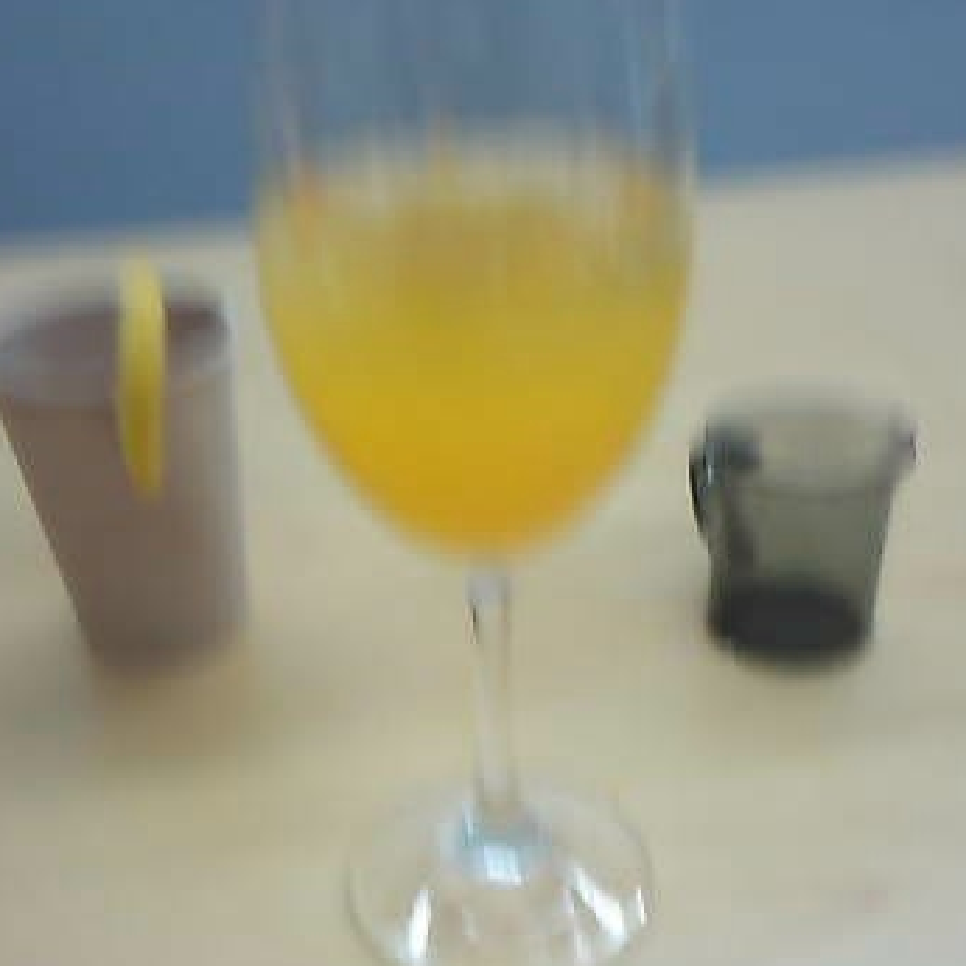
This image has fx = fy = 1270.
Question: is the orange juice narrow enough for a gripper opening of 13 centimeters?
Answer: Yes.

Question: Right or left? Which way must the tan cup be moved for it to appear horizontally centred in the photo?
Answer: right

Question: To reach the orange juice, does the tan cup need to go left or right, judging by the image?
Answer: right

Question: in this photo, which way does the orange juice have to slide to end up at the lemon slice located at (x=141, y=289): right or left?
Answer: left

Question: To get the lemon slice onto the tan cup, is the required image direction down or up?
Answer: down

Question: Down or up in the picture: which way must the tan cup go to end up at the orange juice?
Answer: up

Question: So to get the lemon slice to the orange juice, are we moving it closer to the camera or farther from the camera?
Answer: closer

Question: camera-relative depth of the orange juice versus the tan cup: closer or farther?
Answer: closer

